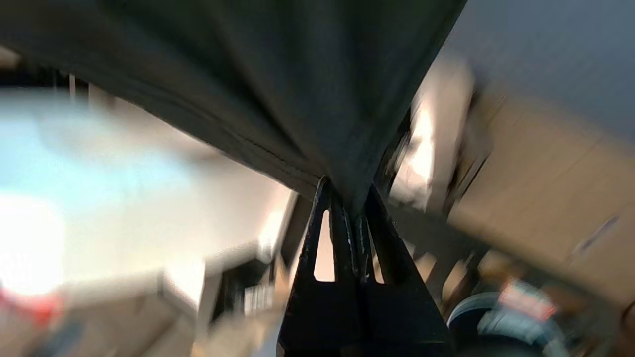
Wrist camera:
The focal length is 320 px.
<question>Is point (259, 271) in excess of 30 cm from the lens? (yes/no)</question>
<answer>yes</answer>
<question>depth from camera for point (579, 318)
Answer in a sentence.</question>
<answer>The z-distance from the camera to point (579, 318) is 28.8 cm.</answer>
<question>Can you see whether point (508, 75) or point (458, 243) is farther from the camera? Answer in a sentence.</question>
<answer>Of point (508, 75) and point (458, 243), the one with the larger depth is point (458, 243).</answer>
